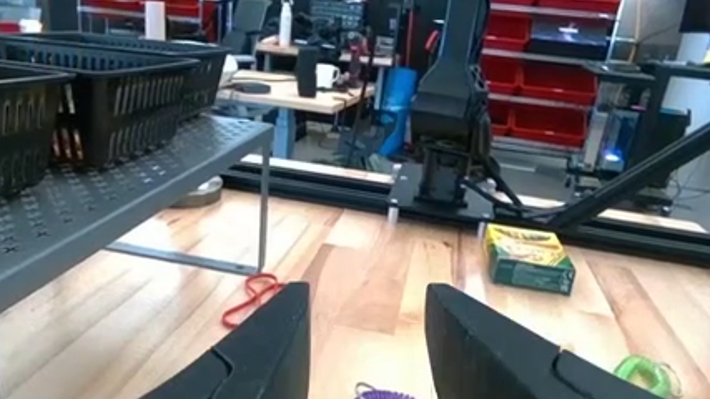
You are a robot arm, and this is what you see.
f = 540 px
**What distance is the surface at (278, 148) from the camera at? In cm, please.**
~227.1 cm

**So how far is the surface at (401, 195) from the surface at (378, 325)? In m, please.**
~0.276 m

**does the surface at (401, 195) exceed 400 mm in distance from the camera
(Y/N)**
Y

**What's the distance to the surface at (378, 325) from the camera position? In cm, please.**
~42.4 cm

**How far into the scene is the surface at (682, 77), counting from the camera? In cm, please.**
~344.4 cm

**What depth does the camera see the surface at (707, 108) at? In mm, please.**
~3644 mm

